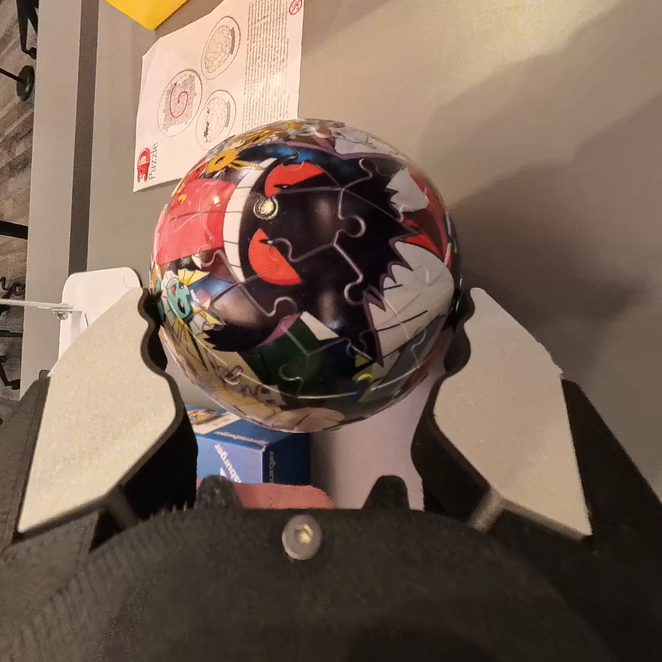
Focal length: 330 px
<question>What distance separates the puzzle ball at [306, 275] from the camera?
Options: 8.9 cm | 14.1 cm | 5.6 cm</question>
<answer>8.9 cm</answer>
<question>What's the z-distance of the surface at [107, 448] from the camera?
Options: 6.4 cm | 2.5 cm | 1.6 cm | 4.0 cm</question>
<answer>6.4 cm</answer>
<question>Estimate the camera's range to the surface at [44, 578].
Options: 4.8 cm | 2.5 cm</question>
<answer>4.8 cm</answer>
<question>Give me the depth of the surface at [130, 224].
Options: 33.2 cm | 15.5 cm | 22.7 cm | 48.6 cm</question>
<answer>33.2 cm</answer>
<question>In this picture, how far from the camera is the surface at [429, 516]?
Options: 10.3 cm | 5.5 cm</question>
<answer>5.5 cm</answer>
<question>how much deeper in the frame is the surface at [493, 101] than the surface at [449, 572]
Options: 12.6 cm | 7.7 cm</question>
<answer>12.6 cm</answer>
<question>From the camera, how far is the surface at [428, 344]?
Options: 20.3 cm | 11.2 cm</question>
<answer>11.2 cm</answer>
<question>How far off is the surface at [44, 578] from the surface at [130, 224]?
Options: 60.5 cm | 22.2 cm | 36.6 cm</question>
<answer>36.6 cm</answer>
